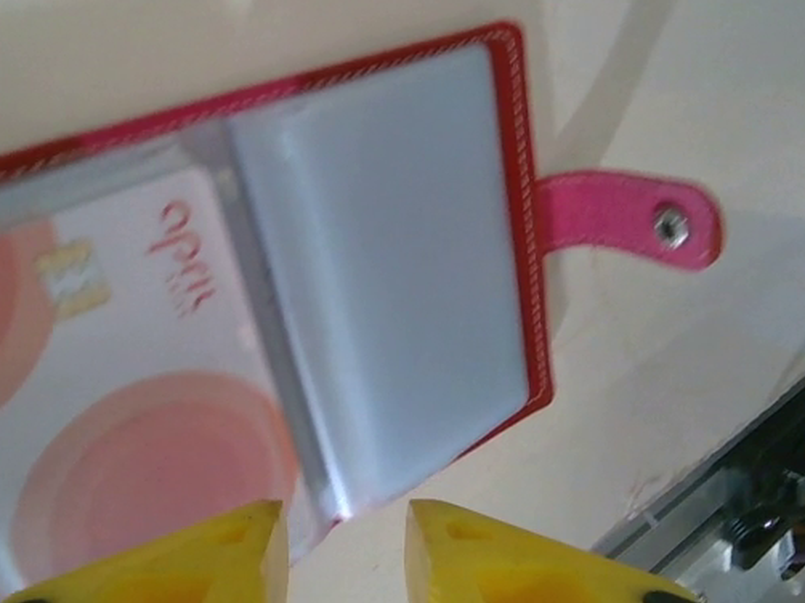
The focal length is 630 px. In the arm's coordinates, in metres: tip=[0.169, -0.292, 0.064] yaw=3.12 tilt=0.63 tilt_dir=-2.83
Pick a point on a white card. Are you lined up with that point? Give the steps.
White card: at (113, 379)
Going straight down, the gripper lands at: (235, 436)
Error right in the picture ≈ -0.022 m
Error up in the picture ≈ 0.018 m
Picture right, in the arm's axes = (cos(yaw), sin(yaw)) = (cos(3.12), sin(3.12)) = (-1.000, 0.022)
Picture up, in the arm's axes = (-sin(yaw), cos(yaw)) = (-0.022, -1.000)
Move = error right × picture right + error up × picture up = -0.022 × (-1.000, 0.022) + 0.018 × (-0.022, -1.000) = (0.022, -0.018) m
Target = tip + move = (0.169, -0.292) + (0.022, -0.018) = (0.191, -0.310) m
Distance to move = √(0.022² + (-0.018)²) = 0.028 m
Lined up (within 0.02 m)? 0.028 ≥ 0.02, so no
